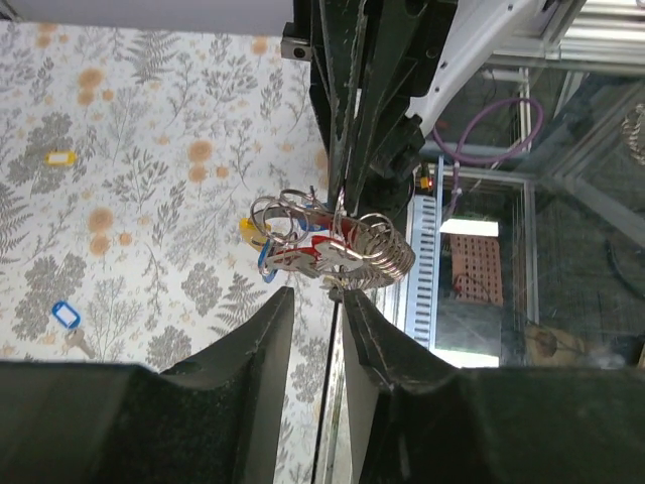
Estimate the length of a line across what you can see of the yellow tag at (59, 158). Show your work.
Physical span ≈ 4.9 cm
Endpoints: (45, 158), (75, 158)
Apparent span = 75 − 45 = 30 px
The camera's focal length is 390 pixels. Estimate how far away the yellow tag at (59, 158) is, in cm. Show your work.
Distance from the camera = focal length × physical span / apparent span = 390 × 4.9 / 30 = 63.7 cm
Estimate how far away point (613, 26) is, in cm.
66.2
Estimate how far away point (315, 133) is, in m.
0.617
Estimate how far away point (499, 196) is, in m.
0.574
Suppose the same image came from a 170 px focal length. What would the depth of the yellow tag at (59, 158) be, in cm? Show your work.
Distance from the camera = focal length × physical span / apparent span = 170 × 4.9 / 30 = 27.8 cm
